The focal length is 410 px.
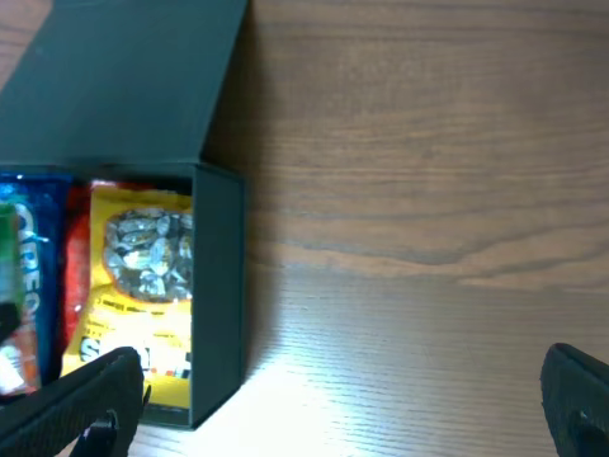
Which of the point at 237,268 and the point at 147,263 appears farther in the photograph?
the point at 237,268

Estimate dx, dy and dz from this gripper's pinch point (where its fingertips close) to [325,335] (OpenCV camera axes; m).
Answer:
(0.011, 0.054, 0.244)

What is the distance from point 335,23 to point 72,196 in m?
0.264

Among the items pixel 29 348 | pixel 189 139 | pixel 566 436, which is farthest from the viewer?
pixel 29 348

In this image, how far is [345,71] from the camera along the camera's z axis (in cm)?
33.7

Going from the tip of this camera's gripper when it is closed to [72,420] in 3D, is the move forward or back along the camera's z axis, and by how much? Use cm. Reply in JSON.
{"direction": "back", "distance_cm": 1.9}

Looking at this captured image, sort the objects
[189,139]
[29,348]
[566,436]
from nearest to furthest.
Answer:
[566,436], [189,139], [29,348]

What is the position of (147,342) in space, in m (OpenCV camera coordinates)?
(-0.115, 0.084, 0.312)

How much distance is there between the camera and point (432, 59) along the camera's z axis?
31.9 cm

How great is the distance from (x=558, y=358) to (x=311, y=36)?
0.326 meters

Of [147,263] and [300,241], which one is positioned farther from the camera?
[300,241]

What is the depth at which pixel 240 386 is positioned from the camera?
35.3 centimetres

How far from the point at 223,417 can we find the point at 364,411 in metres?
0.123

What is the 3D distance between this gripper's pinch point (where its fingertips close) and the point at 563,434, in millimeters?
49

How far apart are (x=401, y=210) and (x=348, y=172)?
0.053 metres

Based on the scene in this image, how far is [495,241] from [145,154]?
26.3cm

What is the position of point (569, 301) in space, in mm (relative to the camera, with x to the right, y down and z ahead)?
(198, 55, 292)

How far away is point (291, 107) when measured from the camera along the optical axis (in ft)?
1.143

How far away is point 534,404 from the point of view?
0.297 meters

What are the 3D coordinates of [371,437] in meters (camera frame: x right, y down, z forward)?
(0.054, 0.168, 0.329)

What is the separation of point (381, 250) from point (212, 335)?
0.470ft

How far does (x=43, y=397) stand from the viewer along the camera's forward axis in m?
0.074

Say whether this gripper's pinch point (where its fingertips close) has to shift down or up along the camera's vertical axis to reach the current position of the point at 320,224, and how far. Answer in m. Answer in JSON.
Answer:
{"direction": "up", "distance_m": 0.038}

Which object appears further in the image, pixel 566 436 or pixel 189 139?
pixel 189 139

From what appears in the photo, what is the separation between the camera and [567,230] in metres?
0.293

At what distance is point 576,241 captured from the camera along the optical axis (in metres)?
0.291

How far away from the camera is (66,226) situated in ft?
1.157
